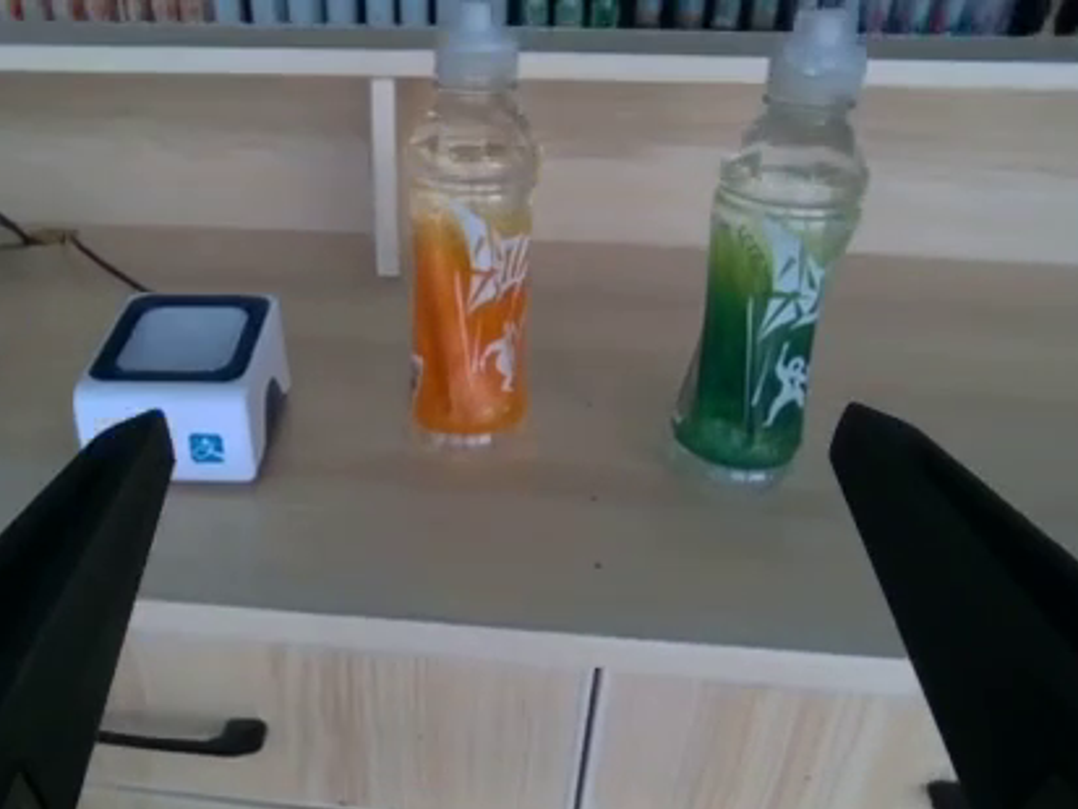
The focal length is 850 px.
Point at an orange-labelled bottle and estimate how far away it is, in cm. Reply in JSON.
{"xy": [471, 246], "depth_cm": 34.1}
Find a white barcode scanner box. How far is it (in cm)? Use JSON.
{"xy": [184, 382], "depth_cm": 37.8}
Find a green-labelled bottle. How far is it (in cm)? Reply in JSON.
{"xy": [779, 264], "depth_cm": 33.3}
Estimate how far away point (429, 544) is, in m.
0.395
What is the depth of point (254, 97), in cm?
69.0
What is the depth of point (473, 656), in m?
0.360
